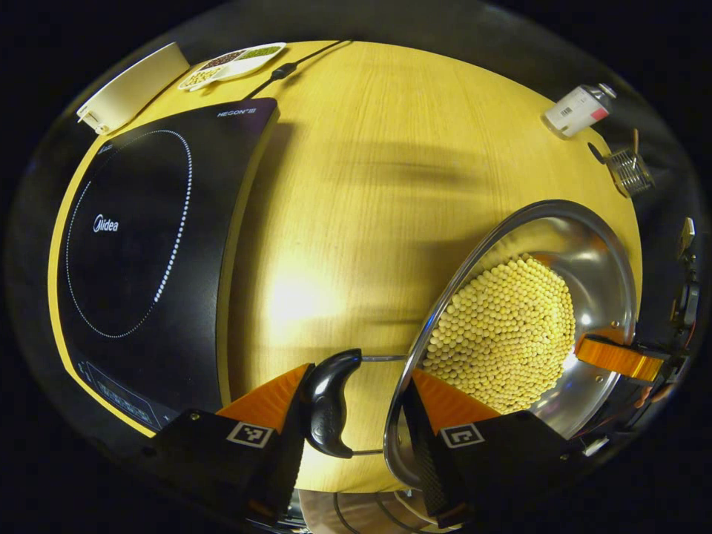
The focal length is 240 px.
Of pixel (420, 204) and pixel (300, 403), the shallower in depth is pixel (300, 403).
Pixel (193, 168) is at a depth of 12.6 cm.
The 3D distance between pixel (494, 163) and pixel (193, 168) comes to 28.4 cm.
